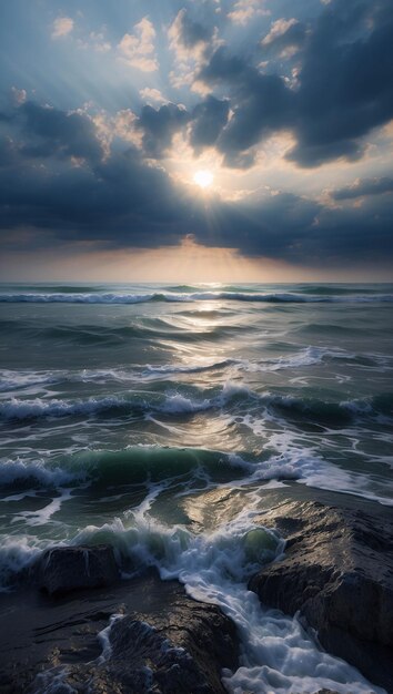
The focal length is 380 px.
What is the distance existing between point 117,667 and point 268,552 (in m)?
1.98

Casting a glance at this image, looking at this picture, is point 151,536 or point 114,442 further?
point 114,442

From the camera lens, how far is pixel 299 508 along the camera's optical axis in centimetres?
469

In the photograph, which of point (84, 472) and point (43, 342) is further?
point (43, 342)

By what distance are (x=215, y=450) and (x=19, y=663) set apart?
4597mm

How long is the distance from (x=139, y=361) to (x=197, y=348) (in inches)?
147

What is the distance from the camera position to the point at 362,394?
33.8 feet

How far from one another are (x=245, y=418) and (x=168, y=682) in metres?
6.65

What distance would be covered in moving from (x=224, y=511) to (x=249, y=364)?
9080 mm

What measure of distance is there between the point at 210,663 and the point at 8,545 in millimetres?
2577

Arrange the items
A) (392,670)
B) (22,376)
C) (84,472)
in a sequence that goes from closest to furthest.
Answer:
(392,670) < (84,472) < (22,376)

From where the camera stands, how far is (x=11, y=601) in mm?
3471

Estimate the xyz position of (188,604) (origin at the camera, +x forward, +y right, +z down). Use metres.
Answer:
(3.24, -0.07, 2.20)

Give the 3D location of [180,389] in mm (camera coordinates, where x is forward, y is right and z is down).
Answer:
(10586, -448, 1189)

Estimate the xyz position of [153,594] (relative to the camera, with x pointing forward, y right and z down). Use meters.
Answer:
(3.48, -0.39, 2.27)

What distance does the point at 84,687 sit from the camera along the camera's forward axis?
7.63ft

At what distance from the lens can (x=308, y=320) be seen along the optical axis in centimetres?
2681

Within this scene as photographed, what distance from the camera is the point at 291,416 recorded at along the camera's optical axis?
904cm

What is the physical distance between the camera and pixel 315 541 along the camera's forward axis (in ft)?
12.6

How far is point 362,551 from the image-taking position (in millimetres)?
3461

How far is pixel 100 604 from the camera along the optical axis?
10.8ft

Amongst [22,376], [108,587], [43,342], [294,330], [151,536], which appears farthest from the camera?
[294,330]

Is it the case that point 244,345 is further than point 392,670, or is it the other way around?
point 244,345
